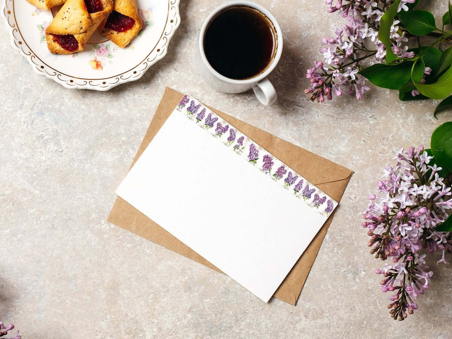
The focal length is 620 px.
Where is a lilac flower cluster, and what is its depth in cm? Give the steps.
Location: (415, 225)
Edges: (395, 319), (429, 155)
Size in the image = sqrt((429 - 395)^2 + (319 - 155)^2) = 167 px
Real size: about 12.3 cm
Depth = focal length * real size / size in the image = 620 * 12.3 / 167 = 45.7 cm
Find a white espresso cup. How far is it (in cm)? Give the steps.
Location: (247, 83)
Edges: (226, 4), (263, 104)
Size in the image = sqrt((263 - 226)^2 + (104 - 4)^2) = 107 px
Real size: about 8.1 cm
Depth = focal length * real size / size in the image = 620 * 8.1 / 107 = 46.9 cm
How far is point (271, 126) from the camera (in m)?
0.512
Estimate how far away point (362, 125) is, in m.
0.513
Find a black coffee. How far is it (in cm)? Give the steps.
Location: (240, 43)
Edges: (229, 77), (250, 7)
Size in the image = sqrt((250 - 229)^2 + (77 - 7)^2) = 73 px
Real size: about 5.6 cm
Depth = focal length * real size / size in the image = 620 * 5.6 / 73 = 47.6 cm
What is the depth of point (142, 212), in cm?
51.1
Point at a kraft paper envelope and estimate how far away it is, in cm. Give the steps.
Location: (275, 147)
Edges: (117, 198), (338, 200)
Size in the image = sqrt((338 - 117)^2 + (200 - 198)^2) = 221 px
Real size: about 18.2 cm
Depth = focal length * real size / size in the image = 620 * 18.2 / 221 = 51.1 cm
